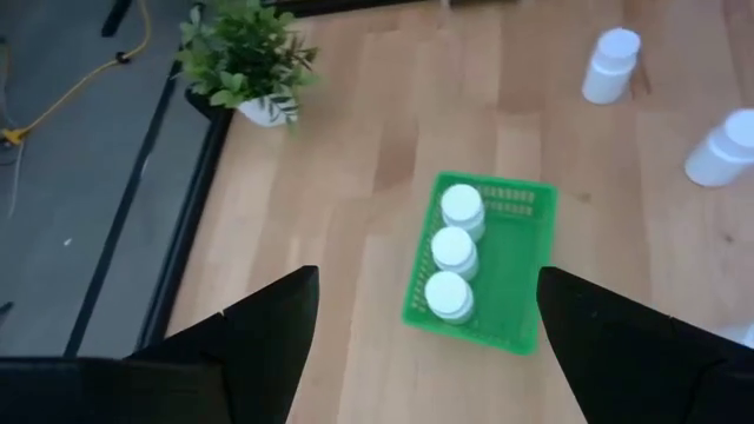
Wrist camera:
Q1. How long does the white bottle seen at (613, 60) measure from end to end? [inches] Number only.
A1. 3.0

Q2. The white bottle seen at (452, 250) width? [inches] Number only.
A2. 1.5

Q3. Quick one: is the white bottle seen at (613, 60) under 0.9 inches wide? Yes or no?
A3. No.

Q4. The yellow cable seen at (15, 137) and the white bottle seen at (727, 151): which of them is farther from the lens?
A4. yellow cable

